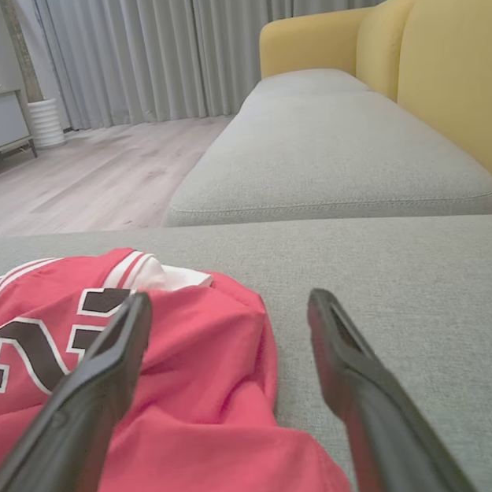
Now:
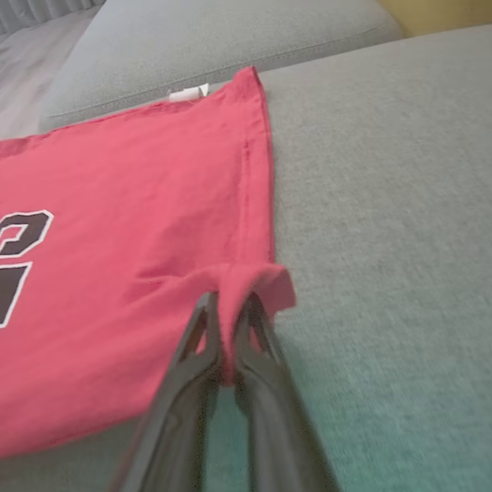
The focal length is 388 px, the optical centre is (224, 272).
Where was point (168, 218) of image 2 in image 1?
hidden
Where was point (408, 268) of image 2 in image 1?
out of view
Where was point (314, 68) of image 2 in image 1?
[440, 227]
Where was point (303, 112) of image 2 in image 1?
[436, 268]
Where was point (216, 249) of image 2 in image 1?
hidden
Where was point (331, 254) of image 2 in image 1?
[477, 413]
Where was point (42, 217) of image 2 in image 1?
hidden
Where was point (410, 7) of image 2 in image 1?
out of view
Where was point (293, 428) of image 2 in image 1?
on the gripper
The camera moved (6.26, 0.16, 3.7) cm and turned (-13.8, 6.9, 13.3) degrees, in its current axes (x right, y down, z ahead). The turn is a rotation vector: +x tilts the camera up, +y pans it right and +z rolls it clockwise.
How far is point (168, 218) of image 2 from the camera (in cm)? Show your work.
In image 1: hidden, so can't triangulate
Depth ~ 20.5 cm
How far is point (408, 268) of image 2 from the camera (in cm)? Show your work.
In image 1: out of view, so can't triangulate
Depth ~ 16.8 cm
